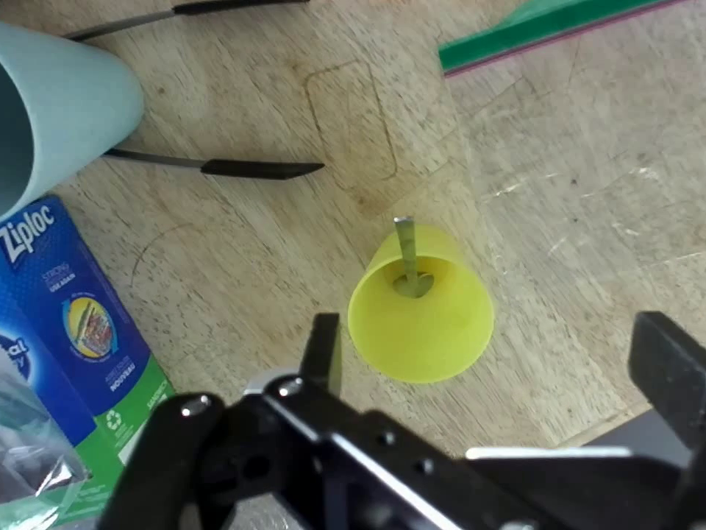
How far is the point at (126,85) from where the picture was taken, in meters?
0.312

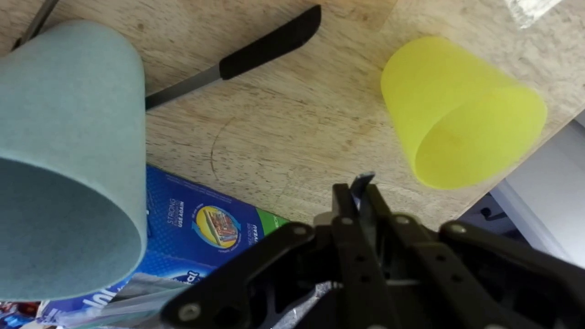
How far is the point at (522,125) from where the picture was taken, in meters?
0.194

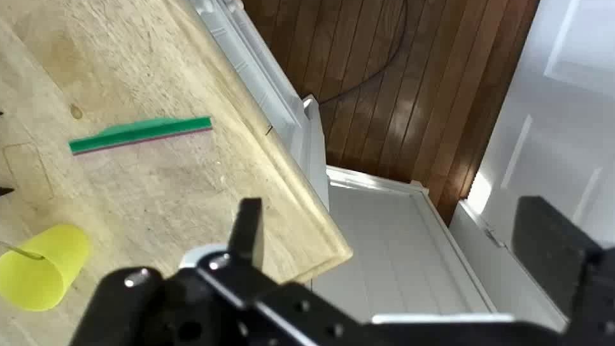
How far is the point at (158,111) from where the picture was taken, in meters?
0.517

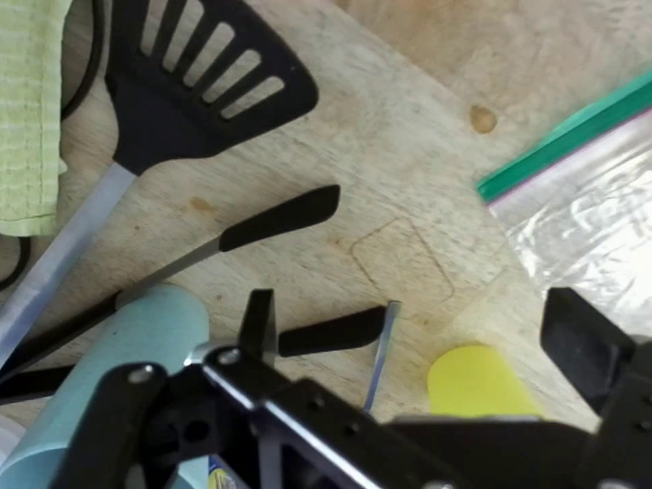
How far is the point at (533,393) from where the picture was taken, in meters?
0.373

